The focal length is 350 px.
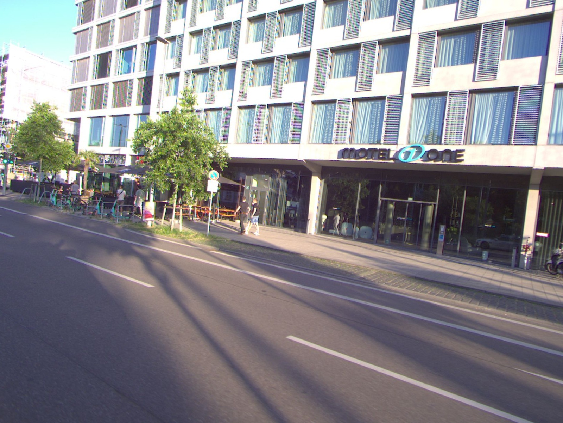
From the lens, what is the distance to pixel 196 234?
621 inches

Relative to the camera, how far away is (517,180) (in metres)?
15.7

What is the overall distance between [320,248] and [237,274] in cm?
734

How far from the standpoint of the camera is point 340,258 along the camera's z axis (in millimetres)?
13056

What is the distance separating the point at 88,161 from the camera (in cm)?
2688

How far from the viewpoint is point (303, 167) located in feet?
74.5

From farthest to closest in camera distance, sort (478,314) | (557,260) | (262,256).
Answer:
(557,260) > (262,256) > (478,314)

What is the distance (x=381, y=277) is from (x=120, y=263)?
7244 millimetres

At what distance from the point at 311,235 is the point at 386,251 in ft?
19.3

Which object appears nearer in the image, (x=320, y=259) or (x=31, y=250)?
(x=31, y=250)

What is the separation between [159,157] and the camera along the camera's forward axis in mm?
15480

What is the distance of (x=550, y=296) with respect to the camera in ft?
31.2

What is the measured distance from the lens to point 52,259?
24.5 ft

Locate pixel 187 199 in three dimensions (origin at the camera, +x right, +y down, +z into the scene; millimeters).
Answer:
(-4356, -537, 16458)

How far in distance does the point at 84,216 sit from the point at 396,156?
16961 millimetres

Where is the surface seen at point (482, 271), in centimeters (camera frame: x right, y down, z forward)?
(794, 227, 1314)

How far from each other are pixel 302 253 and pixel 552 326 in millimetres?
8246

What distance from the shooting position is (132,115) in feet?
111

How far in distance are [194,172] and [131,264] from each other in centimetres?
787

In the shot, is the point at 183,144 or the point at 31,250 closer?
the point at 31,250

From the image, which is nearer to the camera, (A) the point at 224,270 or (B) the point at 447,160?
(A) the point at 224,270

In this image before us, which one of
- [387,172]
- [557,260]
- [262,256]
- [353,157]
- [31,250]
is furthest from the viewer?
[387,172]

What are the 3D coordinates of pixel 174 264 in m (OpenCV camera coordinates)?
(-2.65, 1.27, 8.81)
